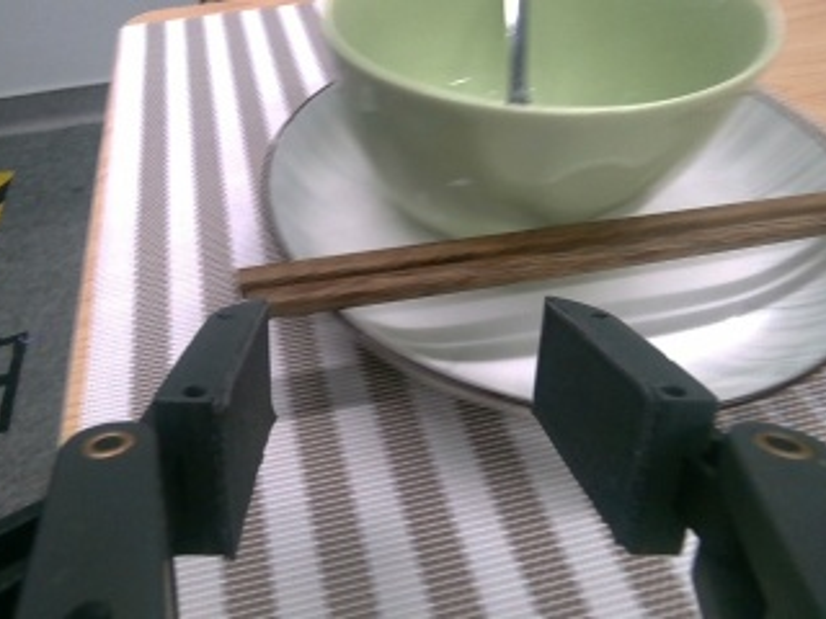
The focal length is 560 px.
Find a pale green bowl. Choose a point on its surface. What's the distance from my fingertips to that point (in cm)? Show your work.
Where the fingertips would meet: at (394, 346), depth ≈ 11.4 cm
Pale green bowl: at (644, 65), depth ≈ 18.7 cm
Forward = object depth − fingertip depth = 18.7 − 11.4 = 7.3 cm
Right of the fingertips ≈ 9.0 cm
Down from the fingertips ≈ -8.9 cm
Straight-line distance = √(forward² + right² + down²) = √(7.3² + 9.0² + (-8.9)²) = 14.6 cm
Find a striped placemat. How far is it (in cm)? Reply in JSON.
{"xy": [424, 519], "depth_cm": 13.8}
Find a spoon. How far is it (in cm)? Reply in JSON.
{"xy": [517, 60], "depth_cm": 19.1}
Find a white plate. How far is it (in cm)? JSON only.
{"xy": [749, 313], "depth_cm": 16.0}
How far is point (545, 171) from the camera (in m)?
0.133
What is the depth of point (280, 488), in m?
0.144
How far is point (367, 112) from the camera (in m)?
0.147
